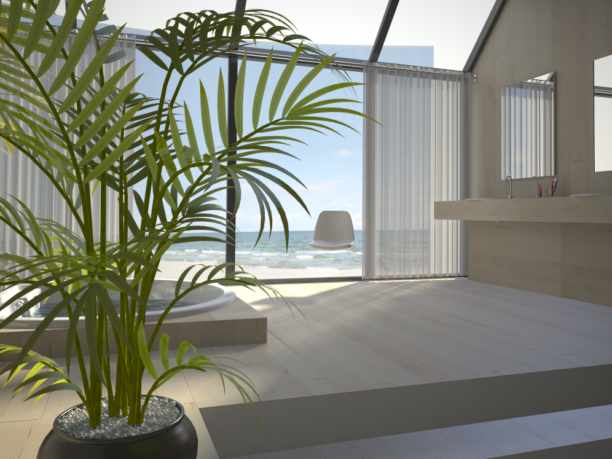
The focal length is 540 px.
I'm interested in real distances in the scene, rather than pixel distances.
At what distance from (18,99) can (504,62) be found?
4.25 metres

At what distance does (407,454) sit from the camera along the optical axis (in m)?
1.88

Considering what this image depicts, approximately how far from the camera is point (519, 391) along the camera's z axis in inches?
87.7

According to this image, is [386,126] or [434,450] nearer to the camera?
[434,450]

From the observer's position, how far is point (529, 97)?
187 inches

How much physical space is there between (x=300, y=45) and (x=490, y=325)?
2637mm

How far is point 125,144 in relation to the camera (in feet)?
3.18

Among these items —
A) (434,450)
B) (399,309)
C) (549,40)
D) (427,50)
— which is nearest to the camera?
(434,450)

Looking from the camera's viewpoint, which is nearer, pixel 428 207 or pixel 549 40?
pixel 549 40

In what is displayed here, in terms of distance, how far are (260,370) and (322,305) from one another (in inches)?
64.5

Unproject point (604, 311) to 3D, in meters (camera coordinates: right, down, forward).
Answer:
(2.02, 0.55, 3.71)

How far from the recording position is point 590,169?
13.7 ft

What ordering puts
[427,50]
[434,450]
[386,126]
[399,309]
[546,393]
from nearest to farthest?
[434,450] → [546,393] → [399,309] → [386,126] → [427,50]

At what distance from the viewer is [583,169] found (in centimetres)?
425

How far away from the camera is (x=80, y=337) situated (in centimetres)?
244

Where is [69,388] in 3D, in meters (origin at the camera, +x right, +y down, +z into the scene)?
(-0.43, 0.29, 1.00)

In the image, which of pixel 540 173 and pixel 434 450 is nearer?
pixel 434 450

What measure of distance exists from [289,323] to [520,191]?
282 cm

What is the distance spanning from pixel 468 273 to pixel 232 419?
406 cm

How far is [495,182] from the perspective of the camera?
17.2 feet

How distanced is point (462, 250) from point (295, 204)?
10146mm

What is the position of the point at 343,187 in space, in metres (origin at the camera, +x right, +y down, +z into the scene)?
(1.06, -1.20, 15.52)

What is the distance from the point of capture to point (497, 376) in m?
2.20
